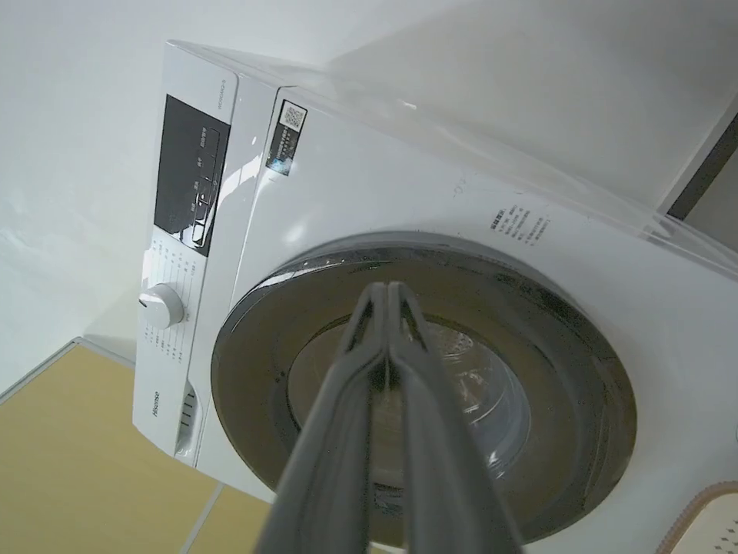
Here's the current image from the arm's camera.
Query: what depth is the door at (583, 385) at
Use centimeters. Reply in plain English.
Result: The range from the camera to the door at (583, 385) is 36.9 cm.
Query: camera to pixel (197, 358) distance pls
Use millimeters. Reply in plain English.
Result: Pixel (197, 358) lies at roughly 520 mm from the camera.
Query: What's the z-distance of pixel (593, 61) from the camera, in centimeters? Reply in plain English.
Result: In this image, the depth of pixel (593, 61) is roughly 69.1 cm.
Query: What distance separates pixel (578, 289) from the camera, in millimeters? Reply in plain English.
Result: The estimated depth of pixel (578, 289) from the camera is 365 mm.
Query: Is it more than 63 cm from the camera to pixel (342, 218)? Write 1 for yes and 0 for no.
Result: 0
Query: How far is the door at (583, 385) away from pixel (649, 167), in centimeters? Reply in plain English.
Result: The direct distance between the door at (583, 385) and pixel (649, 167) works out to 63.2 cm.
